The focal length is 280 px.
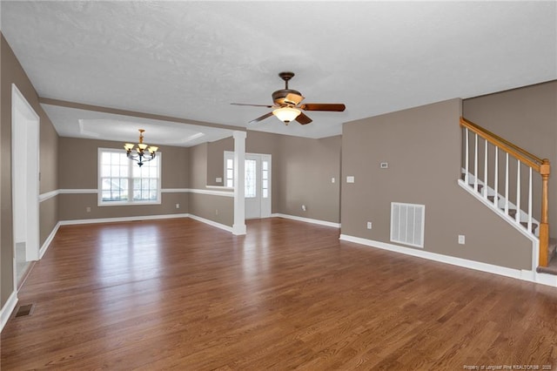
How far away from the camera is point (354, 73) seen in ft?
10.5

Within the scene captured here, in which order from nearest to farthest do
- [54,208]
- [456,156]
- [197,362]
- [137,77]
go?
[197,362] < [137,77] < [456,156] < [54,208]

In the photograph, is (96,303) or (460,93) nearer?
(96,303)

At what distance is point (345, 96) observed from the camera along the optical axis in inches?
157

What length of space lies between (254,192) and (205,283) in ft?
19.1

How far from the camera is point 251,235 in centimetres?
623

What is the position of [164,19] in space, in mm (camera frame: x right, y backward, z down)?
(-874, -2148, -1266)

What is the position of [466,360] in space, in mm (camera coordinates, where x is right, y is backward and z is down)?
(1288, -1923, 1192)

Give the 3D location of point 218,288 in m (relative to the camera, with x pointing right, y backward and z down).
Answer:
(-0.68, -3.15, 1.16)

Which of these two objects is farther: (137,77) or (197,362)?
(137,77)

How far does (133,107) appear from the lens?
4.66m

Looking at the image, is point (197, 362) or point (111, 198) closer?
point (197, 362)

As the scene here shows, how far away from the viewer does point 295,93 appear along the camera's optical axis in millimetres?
2953

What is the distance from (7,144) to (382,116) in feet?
16.6

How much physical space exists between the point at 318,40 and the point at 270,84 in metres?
1.22

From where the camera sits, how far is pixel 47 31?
233 centimetres

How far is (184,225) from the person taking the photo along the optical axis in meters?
7.64

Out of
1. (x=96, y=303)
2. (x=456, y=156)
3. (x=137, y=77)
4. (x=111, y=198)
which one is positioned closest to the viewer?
(x=96, y=303)

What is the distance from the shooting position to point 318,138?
26.0 ft

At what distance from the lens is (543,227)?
334 centimetres

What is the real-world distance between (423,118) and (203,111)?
3644 mm

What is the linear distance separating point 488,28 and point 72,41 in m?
3.52

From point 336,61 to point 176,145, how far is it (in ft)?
23.9
